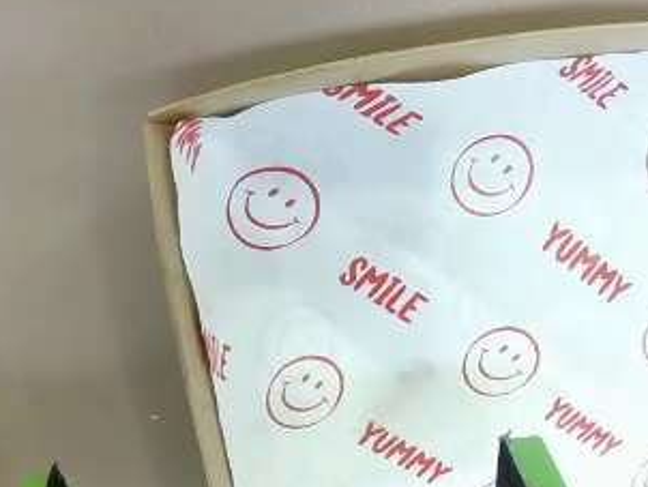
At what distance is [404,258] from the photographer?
0.528 ft

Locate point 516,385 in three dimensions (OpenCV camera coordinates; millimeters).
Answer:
(44, 33, 174)

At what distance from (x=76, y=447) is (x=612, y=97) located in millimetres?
143

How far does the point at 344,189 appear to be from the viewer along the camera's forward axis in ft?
0.500

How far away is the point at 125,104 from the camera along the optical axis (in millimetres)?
146

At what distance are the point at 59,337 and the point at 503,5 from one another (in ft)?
0.381

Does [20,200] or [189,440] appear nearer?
[20,200]

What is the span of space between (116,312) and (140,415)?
0.026 meters

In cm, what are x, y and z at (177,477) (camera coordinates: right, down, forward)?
(-3.4, 5.6, 17.6)

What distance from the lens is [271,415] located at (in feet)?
0.550

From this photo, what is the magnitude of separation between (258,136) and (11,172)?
0.052m

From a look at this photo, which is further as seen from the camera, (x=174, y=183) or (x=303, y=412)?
(x=303, y=412)

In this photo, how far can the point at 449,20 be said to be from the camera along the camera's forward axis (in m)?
0.146

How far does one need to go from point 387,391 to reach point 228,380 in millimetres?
36

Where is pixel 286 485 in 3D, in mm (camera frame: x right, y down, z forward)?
(-8, 57, 176)

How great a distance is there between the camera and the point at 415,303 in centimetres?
16.5

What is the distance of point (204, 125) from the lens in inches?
5.42

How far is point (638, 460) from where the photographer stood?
0.186 meters

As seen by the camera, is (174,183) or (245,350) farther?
(245,350)

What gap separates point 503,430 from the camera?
17.8cm

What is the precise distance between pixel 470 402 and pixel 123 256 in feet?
0.277
